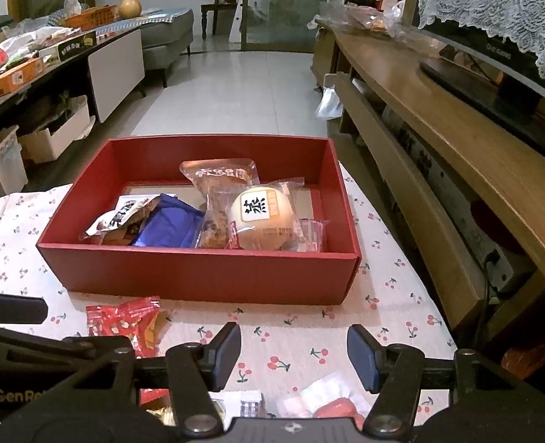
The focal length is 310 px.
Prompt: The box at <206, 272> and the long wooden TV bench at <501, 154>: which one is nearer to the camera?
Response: the box

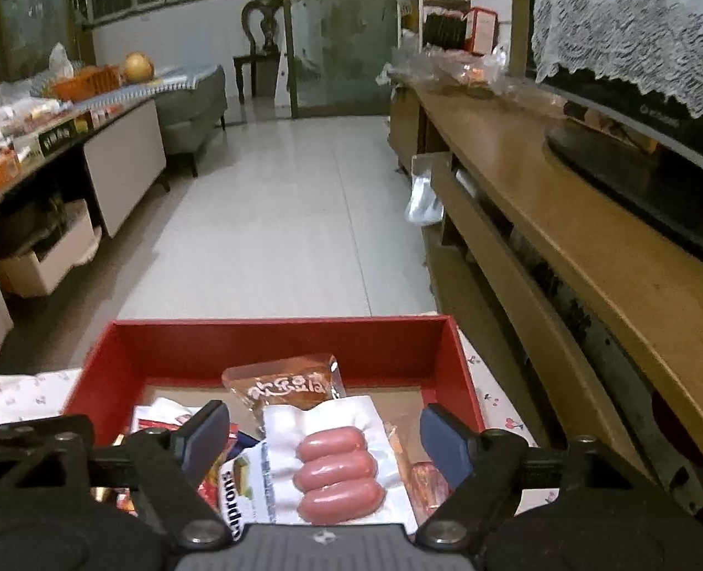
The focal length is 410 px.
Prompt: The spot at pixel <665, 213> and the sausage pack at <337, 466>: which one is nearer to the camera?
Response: the sausage pack at <337, 466>

